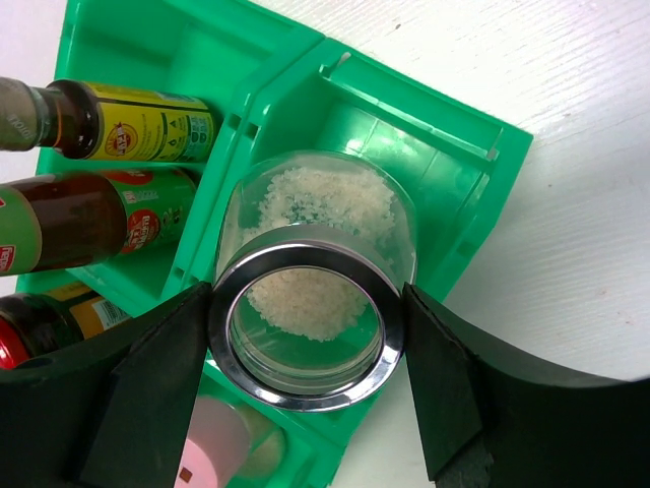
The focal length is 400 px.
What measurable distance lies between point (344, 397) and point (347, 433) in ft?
0.25

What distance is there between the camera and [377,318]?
131 mm

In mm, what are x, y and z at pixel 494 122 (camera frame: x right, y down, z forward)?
(82, -62, 193)

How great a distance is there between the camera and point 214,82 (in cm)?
26.9

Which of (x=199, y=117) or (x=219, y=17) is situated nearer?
(x=219, y=17)

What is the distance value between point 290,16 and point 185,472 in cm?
26.8

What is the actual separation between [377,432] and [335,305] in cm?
18.5

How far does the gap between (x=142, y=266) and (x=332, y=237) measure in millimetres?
161

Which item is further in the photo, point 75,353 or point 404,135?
point 404,135

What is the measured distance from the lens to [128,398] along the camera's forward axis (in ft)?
0.28

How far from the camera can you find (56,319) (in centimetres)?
21.4

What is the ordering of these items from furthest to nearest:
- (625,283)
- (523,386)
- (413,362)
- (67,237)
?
1. (625,283)
2. (67,237)
3. (413,362)
4. (523,386)

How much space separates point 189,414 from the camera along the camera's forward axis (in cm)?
12.3

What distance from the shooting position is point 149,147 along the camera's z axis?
0.690ft

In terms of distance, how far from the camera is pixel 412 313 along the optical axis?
0.422 feet

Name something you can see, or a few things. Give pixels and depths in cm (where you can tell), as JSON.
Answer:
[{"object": "green tray", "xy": [457, 173], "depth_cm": 23.1}, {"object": "silver-lidded clear jar", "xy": [310, 208]}]

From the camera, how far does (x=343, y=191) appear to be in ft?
0.52

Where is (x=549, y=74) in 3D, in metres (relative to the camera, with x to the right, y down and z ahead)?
(0.119, -0.093, 0.208)
